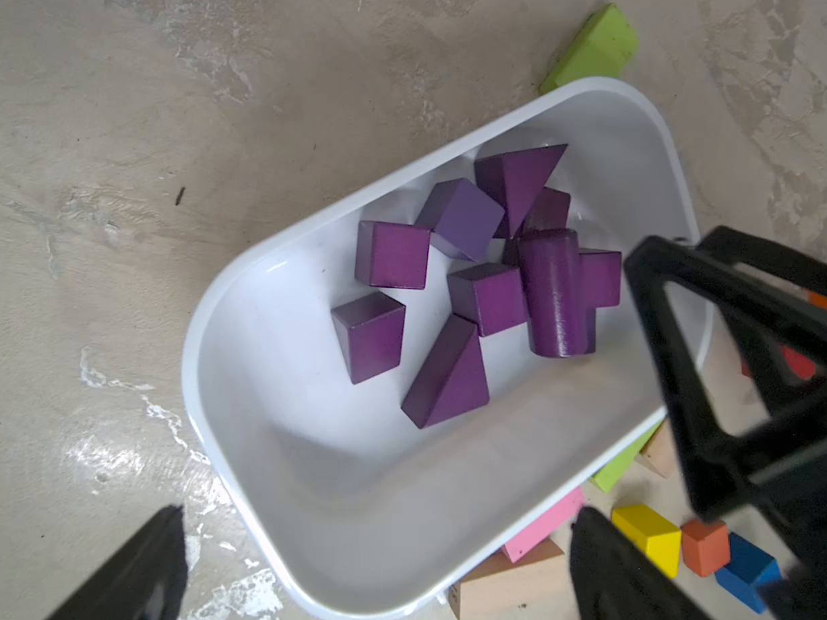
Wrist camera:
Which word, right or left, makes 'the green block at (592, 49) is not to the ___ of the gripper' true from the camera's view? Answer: Left.
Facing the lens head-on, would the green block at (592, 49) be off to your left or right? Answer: Left.
